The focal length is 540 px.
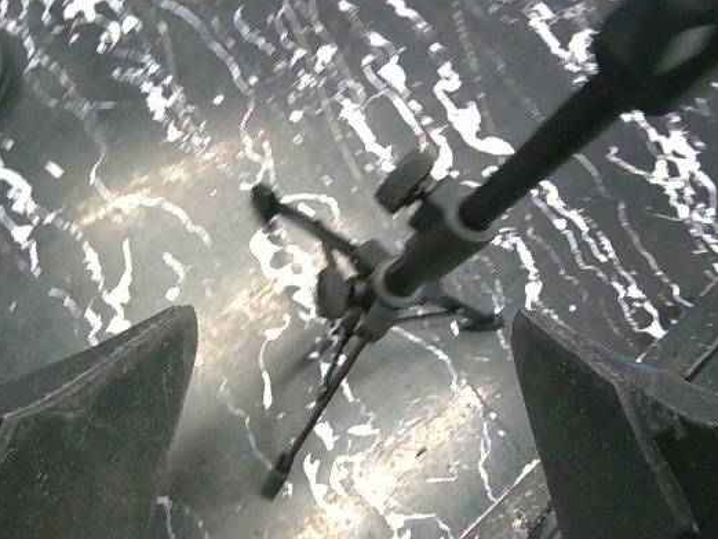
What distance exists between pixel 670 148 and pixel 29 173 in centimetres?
44.9

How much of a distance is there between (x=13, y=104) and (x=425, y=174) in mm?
262

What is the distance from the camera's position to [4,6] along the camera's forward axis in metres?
0.314

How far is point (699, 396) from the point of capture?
8.8 cm

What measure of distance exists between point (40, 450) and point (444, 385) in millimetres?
260

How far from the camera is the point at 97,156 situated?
302 mm

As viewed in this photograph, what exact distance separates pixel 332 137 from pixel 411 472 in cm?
20.7

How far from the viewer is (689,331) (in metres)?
0.378

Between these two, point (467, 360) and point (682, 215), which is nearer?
point (467, 360)

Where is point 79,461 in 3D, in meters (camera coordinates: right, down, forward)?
(-0.045, 0.031, 0.087)

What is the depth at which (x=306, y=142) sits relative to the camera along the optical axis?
1.112ft

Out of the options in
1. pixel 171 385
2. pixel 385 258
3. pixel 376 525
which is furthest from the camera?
pixel 376 525

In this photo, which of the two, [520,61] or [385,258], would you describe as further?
[520,61]

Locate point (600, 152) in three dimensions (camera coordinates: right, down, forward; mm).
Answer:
(182, -88, 402)

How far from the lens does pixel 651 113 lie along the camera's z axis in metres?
0.095

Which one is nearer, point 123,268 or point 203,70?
point 123,268

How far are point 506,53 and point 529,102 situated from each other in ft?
0.146

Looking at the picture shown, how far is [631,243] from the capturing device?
0.384 metres

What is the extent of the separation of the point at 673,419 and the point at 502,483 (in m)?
0.252

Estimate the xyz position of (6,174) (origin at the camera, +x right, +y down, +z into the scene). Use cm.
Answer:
(-18.9, -5.1, 28.6)

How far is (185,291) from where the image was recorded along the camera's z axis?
293 millimetres

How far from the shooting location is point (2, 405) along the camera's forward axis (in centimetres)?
7.9

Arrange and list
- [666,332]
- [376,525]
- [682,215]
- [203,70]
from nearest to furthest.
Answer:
[376,525] < [203,70] < [666,332] < [682,215]
